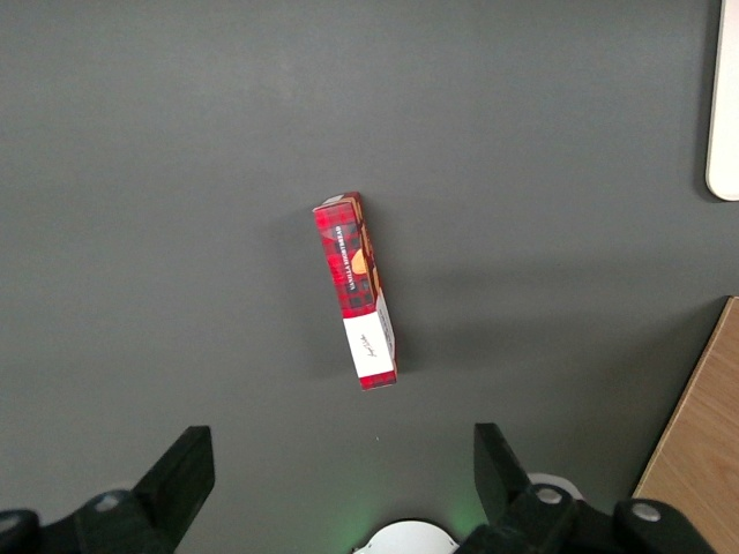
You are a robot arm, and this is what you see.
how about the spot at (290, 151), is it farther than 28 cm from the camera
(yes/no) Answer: yes
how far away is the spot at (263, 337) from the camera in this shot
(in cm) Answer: 60.7 cm
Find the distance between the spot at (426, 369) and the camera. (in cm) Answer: 61.4 cm
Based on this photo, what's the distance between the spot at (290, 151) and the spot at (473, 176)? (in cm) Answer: 22.3 cm
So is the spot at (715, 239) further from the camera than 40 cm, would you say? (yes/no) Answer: yes
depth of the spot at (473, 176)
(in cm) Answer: 54.0 cm
